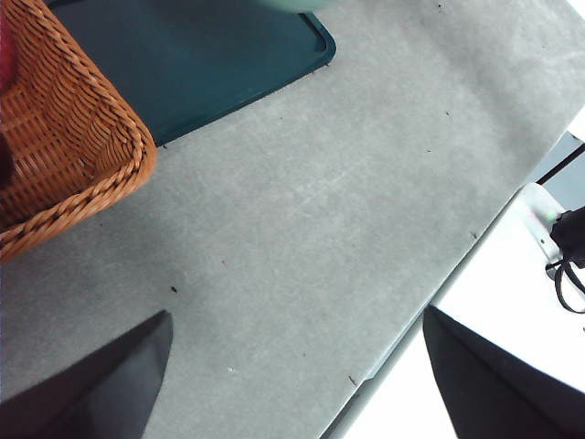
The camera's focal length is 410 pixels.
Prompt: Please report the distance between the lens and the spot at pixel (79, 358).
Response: About 27.0cm

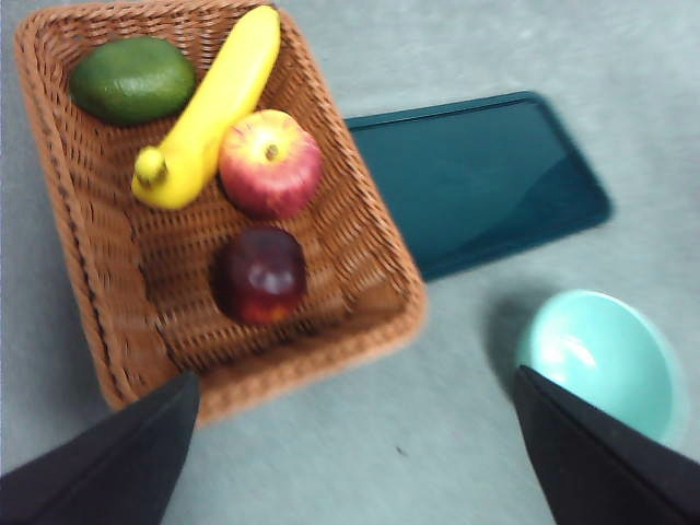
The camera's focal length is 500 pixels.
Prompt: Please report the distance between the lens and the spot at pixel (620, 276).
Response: About 46.6cm

